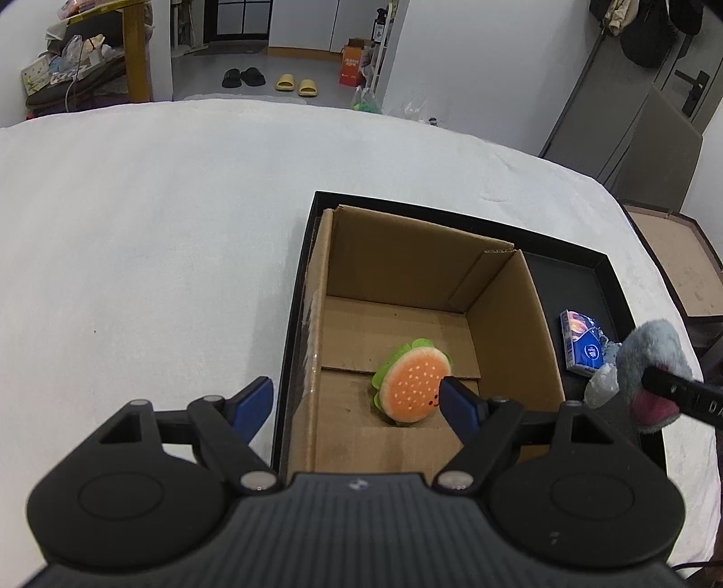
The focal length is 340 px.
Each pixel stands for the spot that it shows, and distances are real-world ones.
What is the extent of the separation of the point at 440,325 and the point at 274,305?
0.146m

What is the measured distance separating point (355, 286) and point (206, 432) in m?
0.207

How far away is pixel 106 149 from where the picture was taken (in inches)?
15.47

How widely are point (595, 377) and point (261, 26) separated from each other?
3230 millimetres

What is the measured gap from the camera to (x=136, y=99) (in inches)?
30.68

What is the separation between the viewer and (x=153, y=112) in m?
0.471

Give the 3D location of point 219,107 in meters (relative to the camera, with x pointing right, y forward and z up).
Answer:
(-0.250, 0.499, 0.350)

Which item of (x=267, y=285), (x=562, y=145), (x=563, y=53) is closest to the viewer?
(x=267, y=285)

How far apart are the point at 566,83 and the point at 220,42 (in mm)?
2751

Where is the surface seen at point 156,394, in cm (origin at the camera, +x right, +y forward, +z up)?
(-15.5, 22.0, -7.2)

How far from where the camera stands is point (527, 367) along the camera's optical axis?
21.1 cm

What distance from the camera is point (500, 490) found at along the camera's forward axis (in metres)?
0.054

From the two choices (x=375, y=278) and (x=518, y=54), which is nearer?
(x=375, y=278)

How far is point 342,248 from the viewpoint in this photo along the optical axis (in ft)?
0.792

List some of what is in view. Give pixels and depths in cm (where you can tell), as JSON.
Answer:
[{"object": "open cardboard box", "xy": [393, 267], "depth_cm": 25.7}, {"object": "burger plush", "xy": [414, 385], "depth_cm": 22.1}, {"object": "grey plush toy", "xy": [651, 358]}, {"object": "black tray", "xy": [572, 283], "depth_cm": 37.4}, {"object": "blue tissue pack", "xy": [583, 344], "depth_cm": 29.4}, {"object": "white cloth", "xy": [158, 235], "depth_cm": 31.0}]

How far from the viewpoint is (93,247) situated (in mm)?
285

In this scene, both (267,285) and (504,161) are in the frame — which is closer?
(267,285)

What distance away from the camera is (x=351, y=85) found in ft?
5.702
